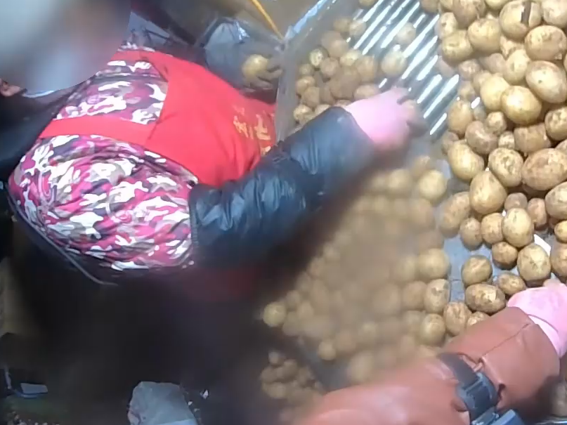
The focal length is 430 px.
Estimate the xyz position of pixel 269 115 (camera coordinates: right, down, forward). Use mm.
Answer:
(-33, -201, 887)

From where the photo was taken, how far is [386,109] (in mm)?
639

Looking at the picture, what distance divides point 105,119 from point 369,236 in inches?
18.02

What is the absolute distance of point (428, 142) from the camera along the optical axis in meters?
0.696

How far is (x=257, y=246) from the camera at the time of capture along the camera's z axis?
0.603 metres

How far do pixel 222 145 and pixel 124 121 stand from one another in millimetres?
170

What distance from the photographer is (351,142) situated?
0.596 m

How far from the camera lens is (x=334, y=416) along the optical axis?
0.320 metres

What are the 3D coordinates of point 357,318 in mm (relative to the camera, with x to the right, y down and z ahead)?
(121, 178, 703)

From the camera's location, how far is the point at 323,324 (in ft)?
2.476

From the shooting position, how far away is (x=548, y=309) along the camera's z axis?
41.2 centimetres

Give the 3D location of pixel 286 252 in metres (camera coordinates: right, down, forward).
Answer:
(0.004, 0.076, 0.825)

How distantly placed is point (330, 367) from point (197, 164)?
0.418 meters

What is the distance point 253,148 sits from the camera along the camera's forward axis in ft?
2.438

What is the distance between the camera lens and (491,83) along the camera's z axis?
561mm

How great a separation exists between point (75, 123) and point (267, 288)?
493 mm
